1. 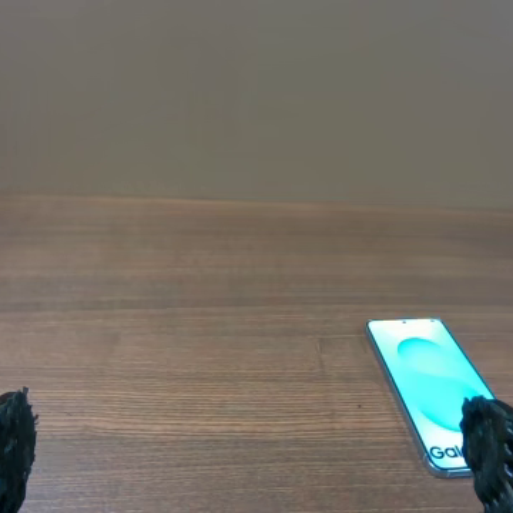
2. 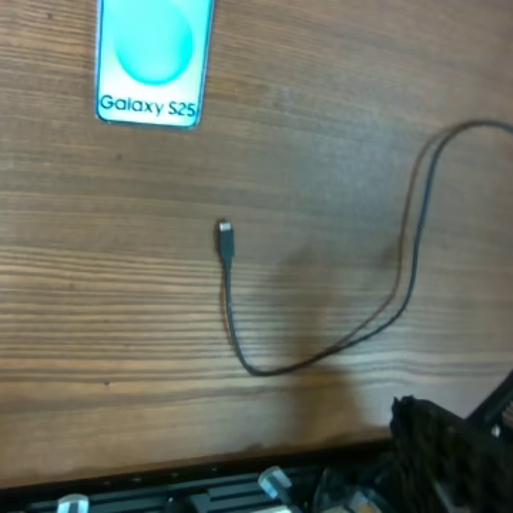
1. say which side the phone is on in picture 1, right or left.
right
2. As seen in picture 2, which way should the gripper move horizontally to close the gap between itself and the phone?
left
